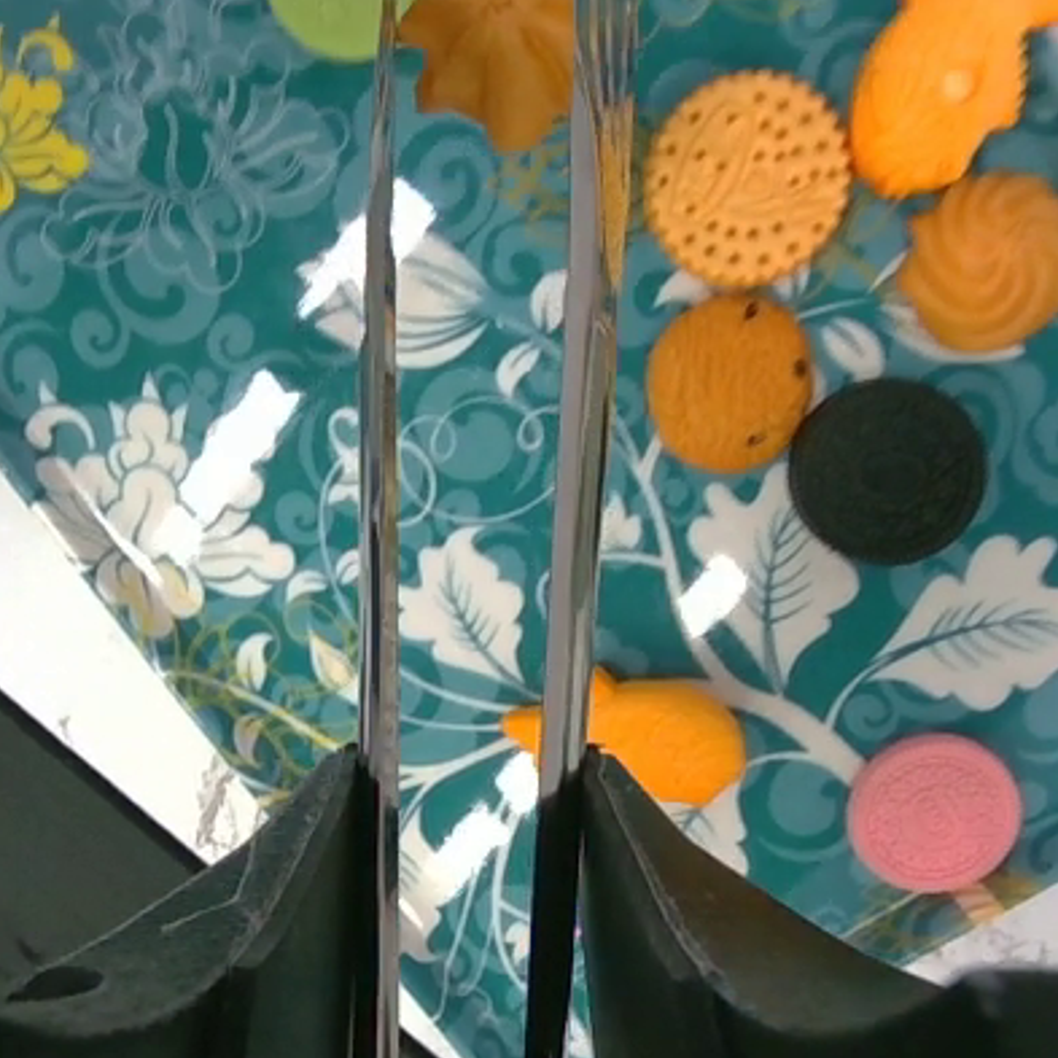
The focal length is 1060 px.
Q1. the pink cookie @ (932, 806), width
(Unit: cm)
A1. In reality, the pink cookie @ (932, 806) is 4.4 centimeters wide.

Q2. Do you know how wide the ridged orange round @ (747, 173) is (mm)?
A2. A gripper closing on the ridged orange round @ (747, 173) needs an opening of about 47 millimeters.

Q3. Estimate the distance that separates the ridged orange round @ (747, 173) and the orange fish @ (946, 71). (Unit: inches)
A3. Going straight from the ridged orange round @ (747, 173) to the orange fish @ (946, 71) covers 1.8 inches.

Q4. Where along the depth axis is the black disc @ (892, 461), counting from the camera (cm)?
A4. The estimated depth of the black disc @ (892, 461) from the camera is 25.4 centimeters.

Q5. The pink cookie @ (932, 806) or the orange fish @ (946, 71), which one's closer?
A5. Of the two, the orange fish @ (946, 71) and the pink cookie @ (932, 806), the one nearest the camera is the orange fish.

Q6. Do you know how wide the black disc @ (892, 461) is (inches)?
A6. The estimated width of the black disc @ (892, 461) is 1.8 inches.

